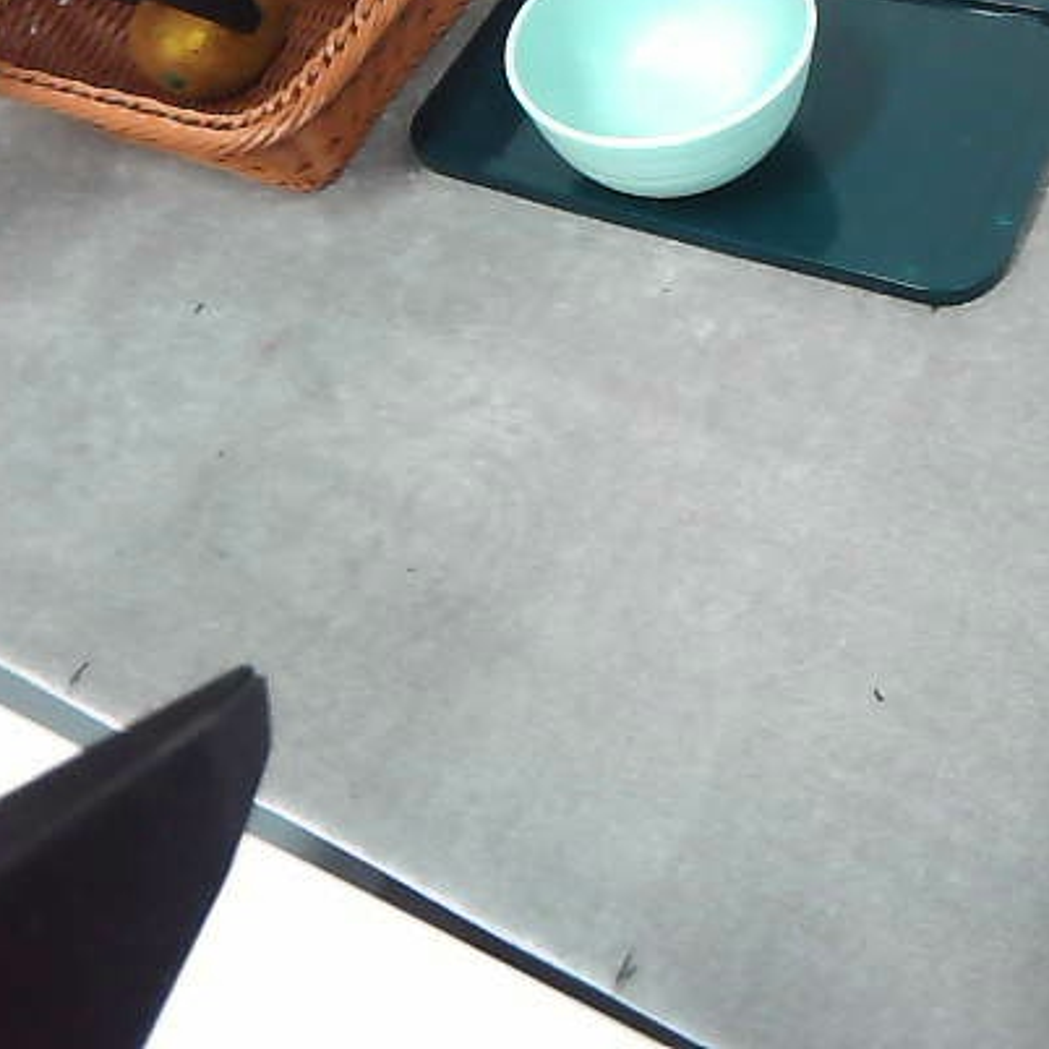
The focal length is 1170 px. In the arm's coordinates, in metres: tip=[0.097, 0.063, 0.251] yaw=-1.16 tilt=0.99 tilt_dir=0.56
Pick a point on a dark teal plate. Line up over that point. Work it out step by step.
Dark teal plate: at (901, 181)
Spot straight below the gripper: (883, 1032)
Error right in the picture ≈ 0.032 m
Error up in the picture ≈ 0.298 m
Picture right, in the arm's axes = (cos(yaw), sin(yaw)) = (cos(-1.16), sin(-1.16)) = (0.399, -0.917)
Picture up, in the arm's axes = (-sin(yaw), cos(yaw)) = (0.917, 0.399)
Move = error right × picture right + error up × picture up = 0.032 × (0.399, -0.917) + 0.298 × (0.917, 0.399) = (0.286, 0.090) m
New position = tip + move = (0.097, 0.063) + (0.286, 0.090) = (0.383, 0.153) m
Distance to move = √(0.286² + 0.090²) = 0.300 m
Lined up already (within 0.02 m)? 0.300 ≥ 0.02, so no
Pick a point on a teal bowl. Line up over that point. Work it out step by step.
Teal bowl: at (658, 58)
Spot straight below the gripper: (883, 1032)
Error right in the picture ≈ -0.064 m
Error up in the picture ≈ 0.367 m
Picture right, in the arm's axes = (cos(yaw), sin(yaw)) = (cos(-1.16), sin(-1.16)) = (0.399, -0.917)
Picture up, in the arm's axes = (-sin(yaw), cos(yaw)) = (0.917, 0.399)
Move = error right × picture right + error up × picture up = -0.064 × (0.399, -0.917) + 0.367 × (0.917, 0.399) = (0.311, 0.205) m
New position = tip + move = (0.097, 0.063) + (0.311, 0.205) = (0.408, 0.268) m
Distance to move = √(0.311² + 0.205²) = 0.372 m
Lined up already (within 0.02 m)? 0.372 ≥ 0.02, so no
